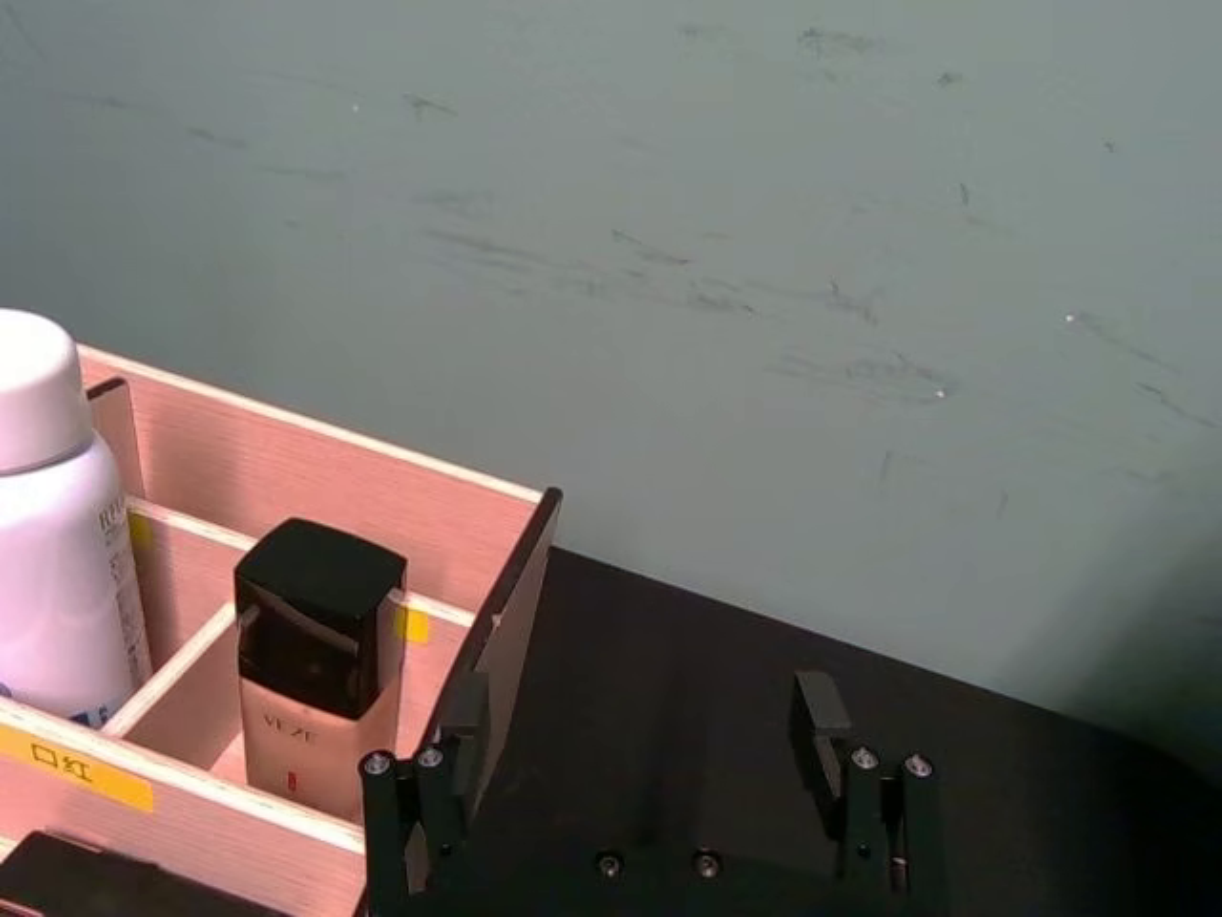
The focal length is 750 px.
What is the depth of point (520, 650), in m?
0.280
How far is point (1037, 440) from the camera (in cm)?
36.7
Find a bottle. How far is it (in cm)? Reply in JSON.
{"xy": [319, 644], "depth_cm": 19.0}
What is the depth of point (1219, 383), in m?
0.334
